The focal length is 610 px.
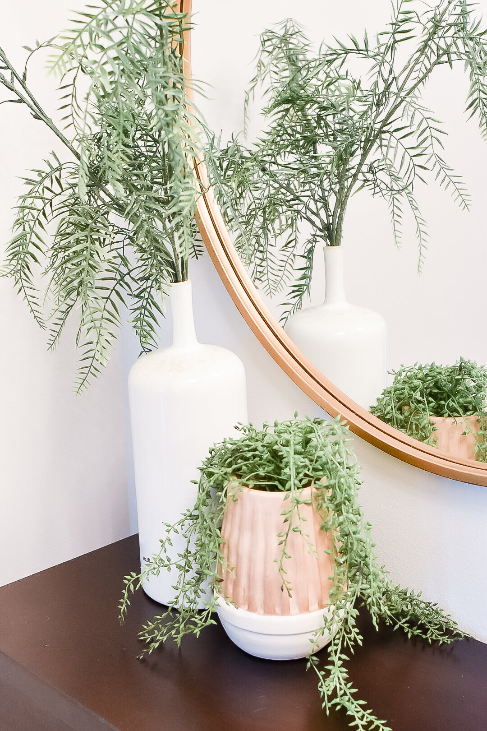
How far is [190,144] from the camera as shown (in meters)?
0.55

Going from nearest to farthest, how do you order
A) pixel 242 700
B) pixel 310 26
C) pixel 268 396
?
pixel 242 700
pixel 310 26
pixel 268 396

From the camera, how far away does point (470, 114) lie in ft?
2.00

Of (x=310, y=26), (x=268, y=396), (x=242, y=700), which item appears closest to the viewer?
(x=242, y=700)

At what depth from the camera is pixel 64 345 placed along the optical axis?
101cm

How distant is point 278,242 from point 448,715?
553mm

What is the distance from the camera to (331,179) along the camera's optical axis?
72 cm

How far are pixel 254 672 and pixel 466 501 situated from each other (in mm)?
298

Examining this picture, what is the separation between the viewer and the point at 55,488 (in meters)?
1.03

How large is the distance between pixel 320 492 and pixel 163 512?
8.8 inches

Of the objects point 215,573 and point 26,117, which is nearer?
point 215,573

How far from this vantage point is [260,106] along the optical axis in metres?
0.78

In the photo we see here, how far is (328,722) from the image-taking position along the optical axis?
568 mm

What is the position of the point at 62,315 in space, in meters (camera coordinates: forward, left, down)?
(0.98, 0.29, -0.08)

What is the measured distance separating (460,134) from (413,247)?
0.39 ft

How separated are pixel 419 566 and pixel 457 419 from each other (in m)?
0.19

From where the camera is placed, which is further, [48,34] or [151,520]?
[48,34]

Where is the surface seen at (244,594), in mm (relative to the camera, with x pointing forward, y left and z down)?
(619, -1, 233)

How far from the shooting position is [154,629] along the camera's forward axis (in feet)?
2.39

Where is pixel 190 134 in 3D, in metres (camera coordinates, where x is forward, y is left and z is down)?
(0.54, 0.05, -0.21)

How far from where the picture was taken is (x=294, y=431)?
2.14ft

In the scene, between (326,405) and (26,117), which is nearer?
(326,405)

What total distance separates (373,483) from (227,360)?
238 mm
